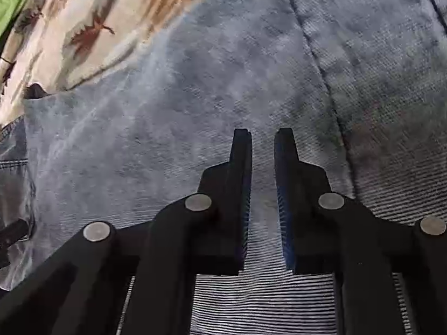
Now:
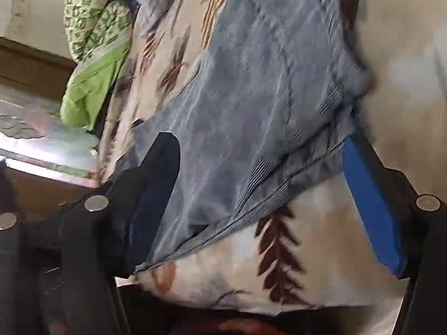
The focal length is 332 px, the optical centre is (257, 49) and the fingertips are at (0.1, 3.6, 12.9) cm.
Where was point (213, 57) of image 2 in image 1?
[173, 63]
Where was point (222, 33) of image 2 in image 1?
[206, 28]
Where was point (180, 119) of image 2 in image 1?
[88, 132]
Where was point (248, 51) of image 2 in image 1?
[252, 84]
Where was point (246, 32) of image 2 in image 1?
[259, 46]
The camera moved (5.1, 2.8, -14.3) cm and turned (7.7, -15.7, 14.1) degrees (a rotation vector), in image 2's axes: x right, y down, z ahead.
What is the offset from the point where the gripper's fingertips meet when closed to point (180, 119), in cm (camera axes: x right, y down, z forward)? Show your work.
Same point in image 1: (88, 132)
Lens distortion: significant, but it mostly cancels in the depth
With the camera's turn undone = (88, 132) rotated by (-7.7, 15.7, -14.1) degrees = (214, 199)
Parallax in y = 199 - 119 = 80 px
Pixels from centre = 199 - 49 = 150 px
Depth = (focal length * move down - pixels from centre * move ahead) / parallax = (332 * 2.8 - 150 * (-14.3)) / 80 = (929.6 - (-2145)) / 80 = 3074.6 / 80 = 38.4 cm
Right of the camera ~ -9.2 cm
Down from the camera ~ 8.3 cm
From the fingertips = (right, down, depth) - fingertips = (-9.2, 8.3, 38.4) - (0.1, 3.6, 12.9) = (-9.3, 4.7, 25.5) cm
Between the fingers? no
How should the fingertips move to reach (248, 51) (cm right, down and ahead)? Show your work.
Same point in image 1: (252, 84)
Lens distortion: small
With the camera's turn undone = (252, 84) rotated by (-7.7, 15.7, -14.1) degrees = (360, 121)
Parallax in x = 360 - 248 = 112 px
Pixels from centre = 360 - 257 = 103 px
Depth = (focal length * move right - pixels from centre * move ahead) / parallax = (332 * 5.1 - 103 * (-14.3)) / 112 = (1693.2 - (-1472.9)) / 112 = 3166.1 / 112 = 28.3 cm
Right of the camera = (x - centre x) * depth / focal length = (248 - 257) * 28.3 / 332 = -0.8 cm
Down from the camera = (y - centre y) * depth / focal length = (51 - 49) * 28.3 / 332 = 0.2 cm
From the fingertips = (right, down, depth) - fingertips = (-0.8, 0.2, 28.3) - (0.1, 3.6, 12.9) = (-0.9, -3.4, 15.4) cm
Between the fingers? no
